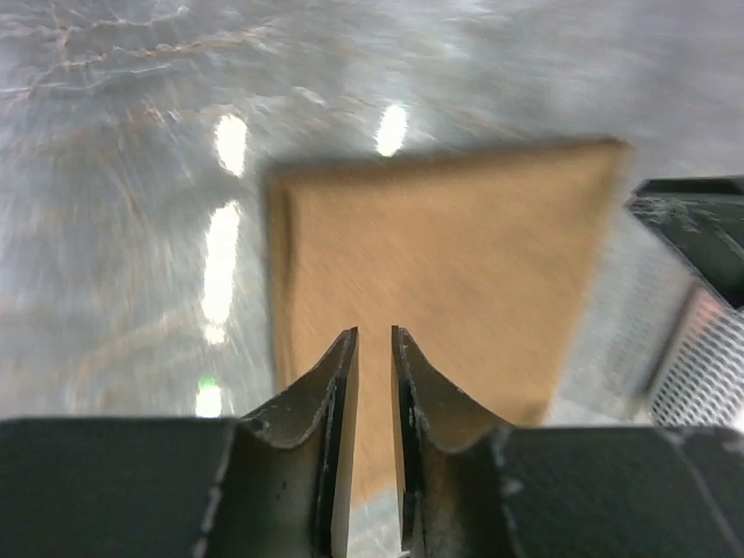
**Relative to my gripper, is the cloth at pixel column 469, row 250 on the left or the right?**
Right, no doubt.

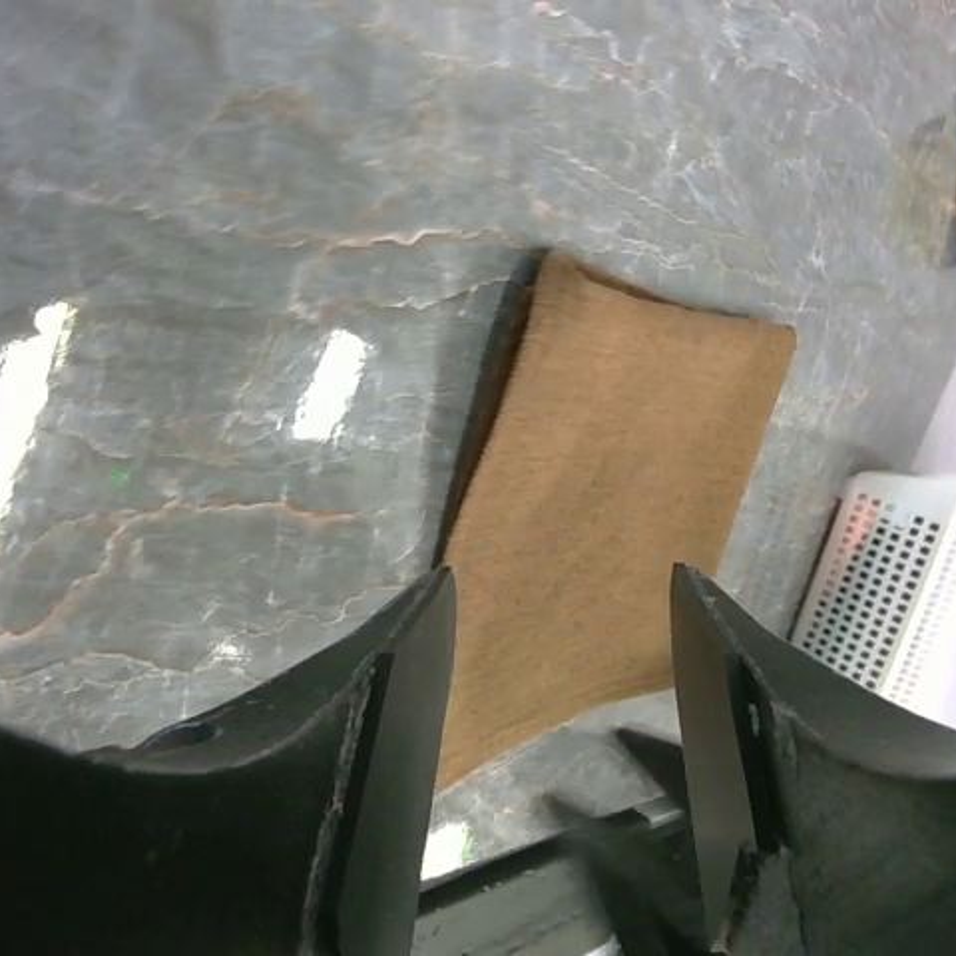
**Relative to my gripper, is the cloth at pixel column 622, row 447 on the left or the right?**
Right, no doubt.

